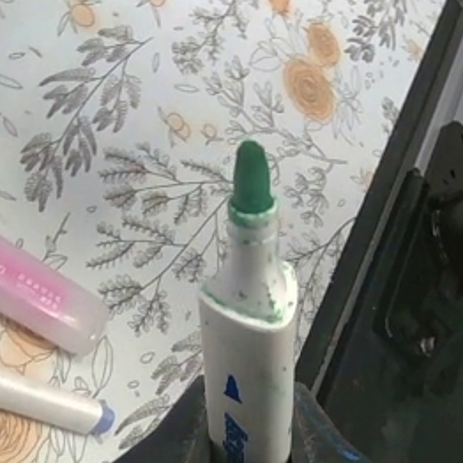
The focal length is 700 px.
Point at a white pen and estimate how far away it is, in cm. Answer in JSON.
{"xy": [246, 331], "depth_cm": 8.6}
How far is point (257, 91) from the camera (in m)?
0.366
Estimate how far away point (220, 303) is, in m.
0.086
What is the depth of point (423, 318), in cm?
40.5
